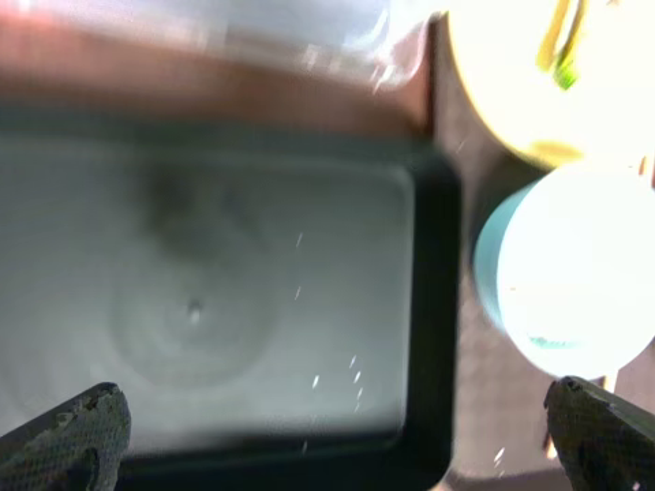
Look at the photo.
Q1. So is the blue bowl near (583, 266) further from the camera than 50cm, would you say?
A1. no

Q2. Quick check: how far is the blue bowl near (583, 266) from the surface at (513, 427)?
A2. 11.4cm

Q3. More than 64cm between the camera and the surface at (472, 422)?
A3. no

Q4. Report the depth value at the surface at (568, 284).
A4. 27.2cm

